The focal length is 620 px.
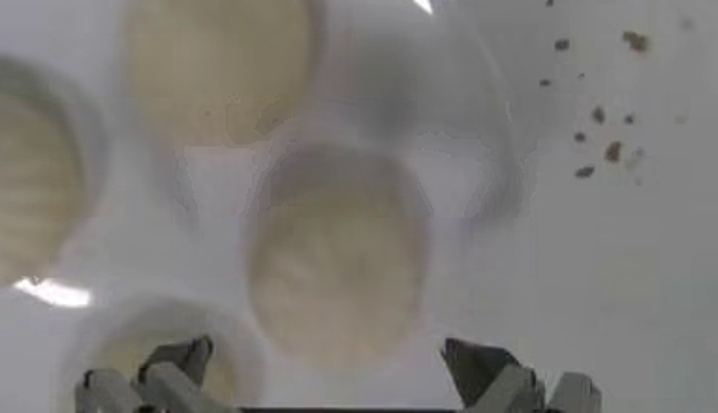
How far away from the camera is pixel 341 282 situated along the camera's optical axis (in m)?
0.289

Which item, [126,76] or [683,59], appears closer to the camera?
[126,76]

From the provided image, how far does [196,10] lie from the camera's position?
0.847 feet

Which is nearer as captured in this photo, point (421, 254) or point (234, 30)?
point (234, 30)

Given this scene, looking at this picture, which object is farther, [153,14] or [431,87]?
[431,87]

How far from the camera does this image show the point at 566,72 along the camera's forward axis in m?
0.309

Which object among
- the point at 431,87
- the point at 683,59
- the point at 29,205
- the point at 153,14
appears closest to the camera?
the point at 29,205

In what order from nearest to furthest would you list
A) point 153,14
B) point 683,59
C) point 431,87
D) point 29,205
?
point 29,205, point 153,14, point 431,87, point 683,59

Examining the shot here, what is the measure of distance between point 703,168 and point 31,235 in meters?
0.320

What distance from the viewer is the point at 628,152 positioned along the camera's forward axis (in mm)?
321

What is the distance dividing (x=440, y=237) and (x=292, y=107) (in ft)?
0.307

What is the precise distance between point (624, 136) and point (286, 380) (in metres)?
0.205

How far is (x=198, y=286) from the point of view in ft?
0.894

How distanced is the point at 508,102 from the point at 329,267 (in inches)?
4.58

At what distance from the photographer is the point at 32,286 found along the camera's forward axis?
0.255 meters

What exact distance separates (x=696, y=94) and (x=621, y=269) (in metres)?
0.096

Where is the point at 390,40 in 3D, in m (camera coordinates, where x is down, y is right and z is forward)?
(-0.074, 0.013, 0.277)

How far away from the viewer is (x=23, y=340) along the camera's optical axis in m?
0.255

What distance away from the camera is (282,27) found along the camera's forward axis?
0.265 m

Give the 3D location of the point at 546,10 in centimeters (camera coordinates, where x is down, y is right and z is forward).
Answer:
(-9.4, 8.9, 30.4)

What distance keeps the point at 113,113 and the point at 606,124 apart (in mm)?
235

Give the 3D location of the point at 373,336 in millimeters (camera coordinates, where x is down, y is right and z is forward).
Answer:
(62, 6, 295)

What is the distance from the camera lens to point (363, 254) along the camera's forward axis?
290 mm
